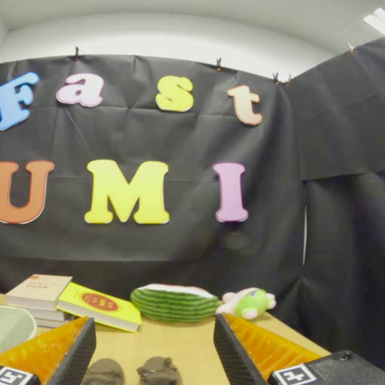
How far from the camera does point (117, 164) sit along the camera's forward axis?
103.8 cm

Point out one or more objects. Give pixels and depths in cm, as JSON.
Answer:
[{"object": "wooden table", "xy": [189, 349], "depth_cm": 51.0}, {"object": "watermelon-slice plush", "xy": [176, 304], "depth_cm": 68.4}, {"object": "yellow book", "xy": [100, 306], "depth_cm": 62.3}]

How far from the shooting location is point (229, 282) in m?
1.070

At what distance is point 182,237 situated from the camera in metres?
1.046

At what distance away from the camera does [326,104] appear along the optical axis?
1.092 metres

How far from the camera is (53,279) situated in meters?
0.722

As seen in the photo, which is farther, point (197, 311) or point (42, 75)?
point (42, 75)

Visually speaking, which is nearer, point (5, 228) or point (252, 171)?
point (5, 228)

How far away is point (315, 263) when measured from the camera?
1069mm

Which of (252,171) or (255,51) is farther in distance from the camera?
(255,51)

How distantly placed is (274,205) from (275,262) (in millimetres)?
322

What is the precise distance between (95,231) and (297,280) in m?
1.030

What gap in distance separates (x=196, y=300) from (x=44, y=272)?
0.648 m

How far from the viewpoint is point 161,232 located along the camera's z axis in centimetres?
102.8

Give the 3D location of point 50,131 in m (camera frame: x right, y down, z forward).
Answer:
(-0.628, -0.347, 0.967)

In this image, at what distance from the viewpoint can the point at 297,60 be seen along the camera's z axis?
1.465m

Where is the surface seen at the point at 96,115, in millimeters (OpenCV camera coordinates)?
(-430, -430, 1048)

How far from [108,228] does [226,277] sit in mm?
593
